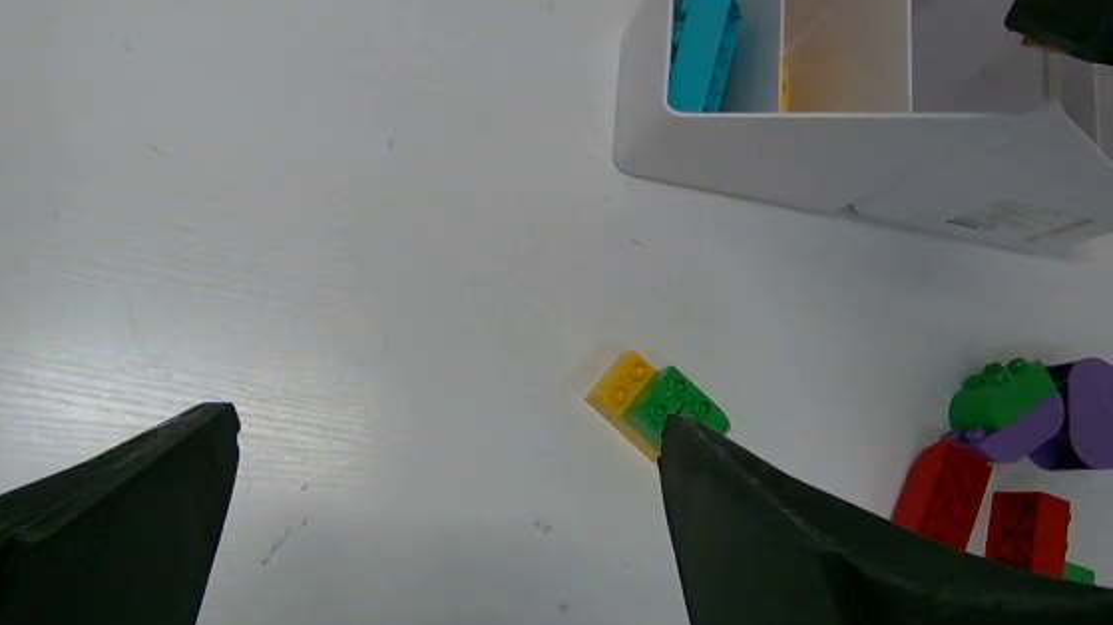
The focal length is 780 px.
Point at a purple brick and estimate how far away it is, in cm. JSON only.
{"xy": [1084, 442], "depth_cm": 42.4}
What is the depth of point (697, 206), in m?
0.44
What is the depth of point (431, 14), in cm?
42.9
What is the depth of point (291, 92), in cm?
40.5
